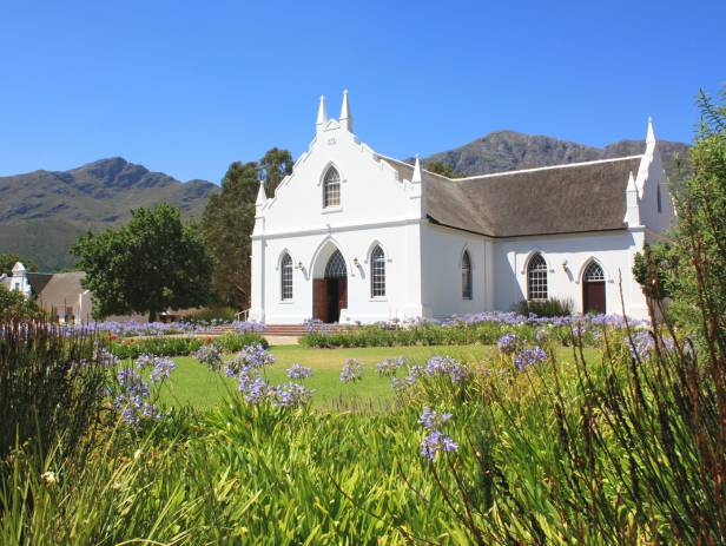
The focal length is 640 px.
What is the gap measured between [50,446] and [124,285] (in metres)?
42.1

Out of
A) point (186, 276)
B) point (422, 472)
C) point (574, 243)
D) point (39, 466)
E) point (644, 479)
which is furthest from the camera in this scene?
point (186, 276)

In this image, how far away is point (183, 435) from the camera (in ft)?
22.7

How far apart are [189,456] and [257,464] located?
0.54m

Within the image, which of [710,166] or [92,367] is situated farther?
[710,166]

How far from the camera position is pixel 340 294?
35.6m

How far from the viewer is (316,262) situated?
35688 mm

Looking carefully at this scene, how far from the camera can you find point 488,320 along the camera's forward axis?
82.1 ft

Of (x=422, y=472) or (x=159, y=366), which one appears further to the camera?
(x=159, y=366)

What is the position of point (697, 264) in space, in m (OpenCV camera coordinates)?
(1.10, -0.03, 2.10)

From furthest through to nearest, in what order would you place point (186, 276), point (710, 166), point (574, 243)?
1. point (186, 276)
2. point (574, 243)
3. point (710, 166)

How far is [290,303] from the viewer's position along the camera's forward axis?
3631 cm

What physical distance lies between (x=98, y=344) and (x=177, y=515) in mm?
2723

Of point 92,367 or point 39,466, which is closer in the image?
point 39,466

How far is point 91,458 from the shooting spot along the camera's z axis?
458cm

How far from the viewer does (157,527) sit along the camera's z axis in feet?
11.7

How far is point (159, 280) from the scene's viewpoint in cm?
4547

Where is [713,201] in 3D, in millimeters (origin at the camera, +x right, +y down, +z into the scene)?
(4081, -837, 7449)

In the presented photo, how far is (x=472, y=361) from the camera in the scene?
32.0ft

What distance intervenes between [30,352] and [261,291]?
107ft

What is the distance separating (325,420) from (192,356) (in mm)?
15105

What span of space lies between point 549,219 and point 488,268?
4329mm

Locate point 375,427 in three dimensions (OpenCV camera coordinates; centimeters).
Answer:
(13, 161, 666)
